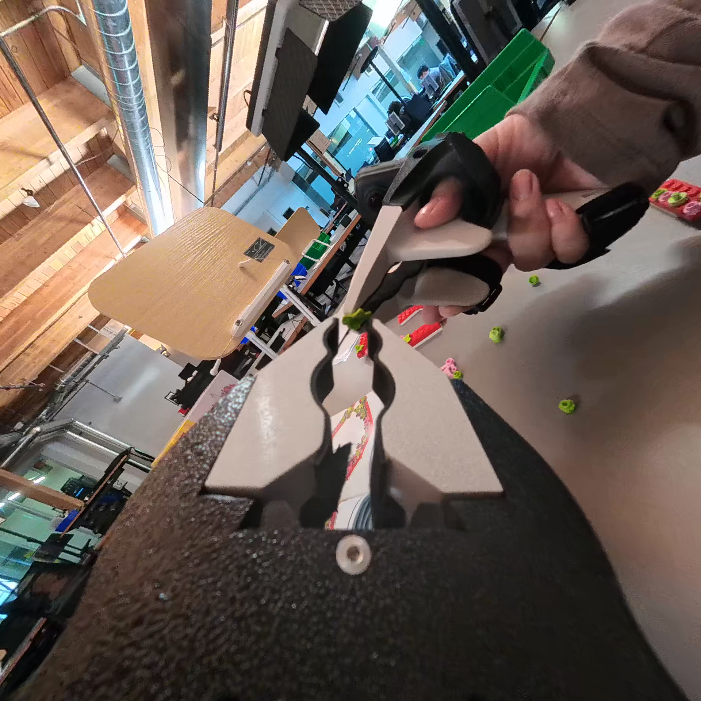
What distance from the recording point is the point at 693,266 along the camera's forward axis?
162 millimetres

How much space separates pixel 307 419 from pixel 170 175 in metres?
5.25

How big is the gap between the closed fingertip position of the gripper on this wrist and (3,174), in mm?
3982

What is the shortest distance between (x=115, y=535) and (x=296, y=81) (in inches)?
28.24

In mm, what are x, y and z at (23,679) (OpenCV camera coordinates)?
(-3086, 3103, 2776)

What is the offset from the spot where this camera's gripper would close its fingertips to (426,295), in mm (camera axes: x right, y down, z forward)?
(43, -16, 17)

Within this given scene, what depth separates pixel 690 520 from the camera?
0.358 ft

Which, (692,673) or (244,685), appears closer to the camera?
(244,685)

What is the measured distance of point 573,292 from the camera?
214 mm

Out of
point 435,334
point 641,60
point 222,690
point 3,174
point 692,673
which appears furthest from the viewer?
point 3,174

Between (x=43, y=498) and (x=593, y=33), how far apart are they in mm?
7491

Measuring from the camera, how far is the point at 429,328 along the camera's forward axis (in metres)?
0.32

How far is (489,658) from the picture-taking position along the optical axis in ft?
0.13

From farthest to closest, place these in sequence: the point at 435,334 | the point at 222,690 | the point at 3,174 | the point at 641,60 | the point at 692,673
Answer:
the point at 3,174 > the point at 435,334 > the point at 641,60 > the point at 692,673 > the point at 222,690

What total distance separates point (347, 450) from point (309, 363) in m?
0.23

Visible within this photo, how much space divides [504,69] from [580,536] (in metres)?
0.76

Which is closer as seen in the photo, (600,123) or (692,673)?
(692,673)

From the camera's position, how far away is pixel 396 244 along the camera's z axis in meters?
0.15

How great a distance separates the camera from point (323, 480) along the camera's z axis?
29.2cm

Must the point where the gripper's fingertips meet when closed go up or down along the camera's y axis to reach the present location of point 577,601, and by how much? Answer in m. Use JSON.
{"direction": "down", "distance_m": 0.056}

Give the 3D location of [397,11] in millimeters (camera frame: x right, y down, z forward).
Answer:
(763, -5513, 4783)

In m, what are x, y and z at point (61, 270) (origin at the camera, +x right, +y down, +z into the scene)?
(-4.385, -1.211, 4.463)

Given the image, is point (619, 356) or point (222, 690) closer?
point (222, 690)

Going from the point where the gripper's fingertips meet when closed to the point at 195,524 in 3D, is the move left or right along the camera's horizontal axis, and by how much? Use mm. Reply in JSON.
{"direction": "left", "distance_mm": 30}

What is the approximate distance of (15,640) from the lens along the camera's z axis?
2897 mm

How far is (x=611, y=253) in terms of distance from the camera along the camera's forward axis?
0.21 metres

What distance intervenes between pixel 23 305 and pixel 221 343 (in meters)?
5.90
